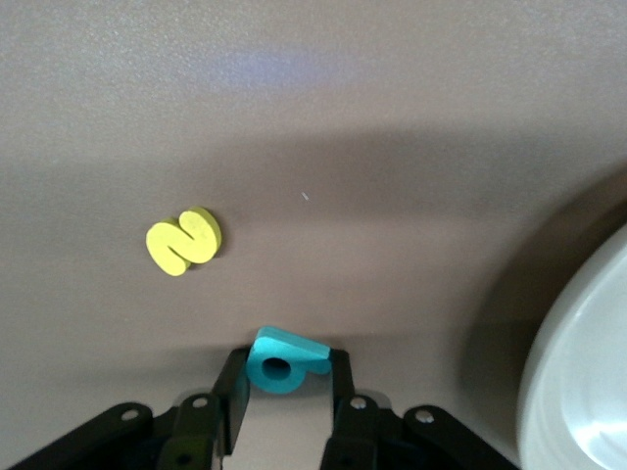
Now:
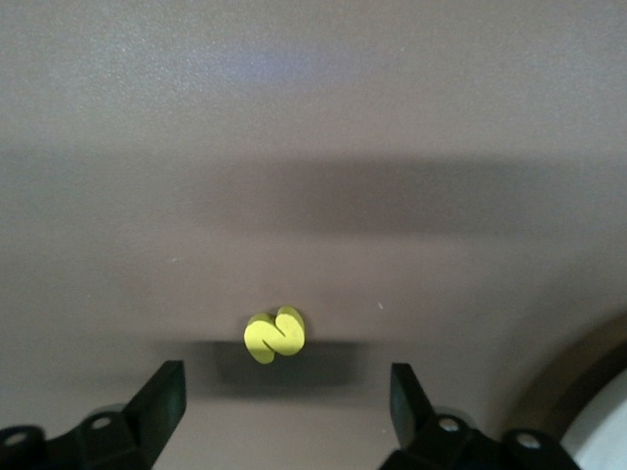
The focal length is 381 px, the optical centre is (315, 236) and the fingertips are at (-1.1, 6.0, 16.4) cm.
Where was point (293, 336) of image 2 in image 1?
[203, 239]
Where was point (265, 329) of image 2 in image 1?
[169, 233]
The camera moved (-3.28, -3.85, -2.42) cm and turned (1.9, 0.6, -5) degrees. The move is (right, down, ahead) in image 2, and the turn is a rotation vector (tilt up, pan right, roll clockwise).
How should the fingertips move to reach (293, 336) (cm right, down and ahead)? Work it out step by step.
Match in image 1: (203, 239)
Lens distortion: small
Corrected for the turn = (203, 239) rotated by (-1.9, -0.6, 5) degrees = (198, 242)
Parallax in x = 198 - 293 = -95 px
Pixels from centre = 198 - 315 = -117 px
Depth = (focal length * move right - pixels from centre * move ahead) / parallax = (381 * (-3.28) - (-117) * (-2.42)) / (-95) = (-1249.68 - 283.14) / (-95) = -1532.82 / (-95) = 16.1 cm
Right of the camera = (x - centre x) * depth / focal length = (293 - 315) * 16.1 / 381 = -0.9 cm
Down from the camera = (y - centre y) * depth / focal length = (336 - 236) * 16.1 / 381 = 4.2 cm
Offset = (right, down, depth) - fingertips = (-0.9, 4.2, 16.1) - (-1.1, 6.0, 16.4) = (0.2, -1.8, -0.3) cm
Is that point where the fingertips would close? maybe
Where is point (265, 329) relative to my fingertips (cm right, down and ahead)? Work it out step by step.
Match in image 1: (169, 233)
Lens distortion: small
Corrected for the turn = (169, 233) rotated by (-1.9, -0.6, 5) degrees = (165, 233)
Parallax in x = 165 - 265 = -100 px
Pixels from centre = 165 - 315 = -150 px
Depth = (focal length * move right - pixels from centre * move ahead) / parallax = (381 * (-3.28) - (-150) * (-2.42)) / (-100) = (-1249.68 - 363) / (-100) = -1612.68 / (-100) = 16.1 cm
Right of the camera = (x - centre x) * depth / focal length = (265 - 315) * 16.1 / 381 = -2.1 cm
Down from the camera = (y - centre y) * depth / focal length = (329 - 236) * 16.1 / 381 = 3.9 cm
Offset = (right, down, depth) - fingertips = (-2.1, 3.9, 16.1) - (-1.1, 6.0, 16.4) = (-1.0, -2.1, -0.3) cm
Is that point where the fingertips would close? no
